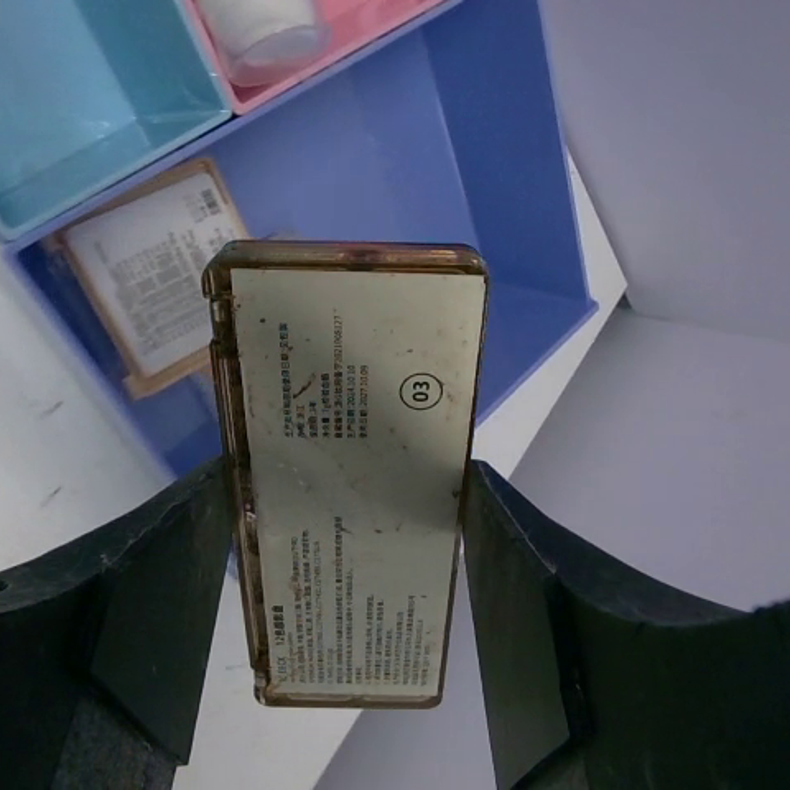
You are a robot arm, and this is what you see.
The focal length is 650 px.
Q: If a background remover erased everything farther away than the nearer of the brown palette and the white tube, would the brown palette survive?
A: yes
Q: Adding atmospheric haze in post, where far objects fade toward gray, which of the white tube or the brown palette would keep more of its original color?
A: the brown palette
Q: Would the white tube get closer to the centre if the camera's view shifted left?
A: yes
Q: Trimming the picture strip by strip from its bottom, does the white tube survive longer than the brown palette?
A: yes
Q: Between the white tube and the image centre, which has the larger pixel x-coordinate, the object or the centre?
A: the centre
